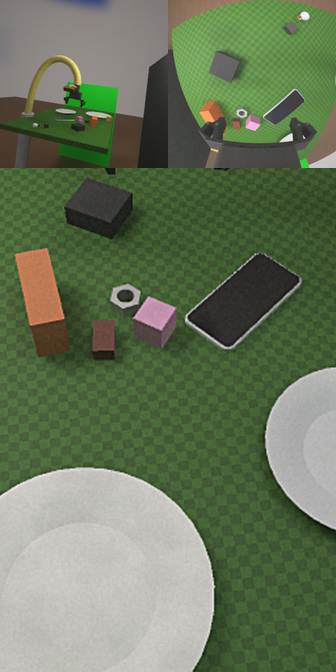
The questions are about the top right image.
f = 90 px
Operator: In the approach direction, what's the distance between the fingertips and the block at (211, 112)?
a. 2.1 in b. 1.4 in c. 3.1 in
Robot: c
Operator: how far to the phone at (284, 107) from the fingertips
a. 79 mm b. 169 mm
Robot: b
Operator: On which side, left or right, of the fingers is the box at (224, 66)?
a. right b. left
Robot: b
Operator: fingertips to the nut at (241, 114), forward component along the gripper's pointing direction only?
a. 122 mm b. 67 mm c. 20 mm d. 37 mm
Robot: a
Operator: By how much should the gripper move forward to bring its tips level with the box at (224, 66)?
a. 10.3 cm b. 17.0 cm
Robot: a
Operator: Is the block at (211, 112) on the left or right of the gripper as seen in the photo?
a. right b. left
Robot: b
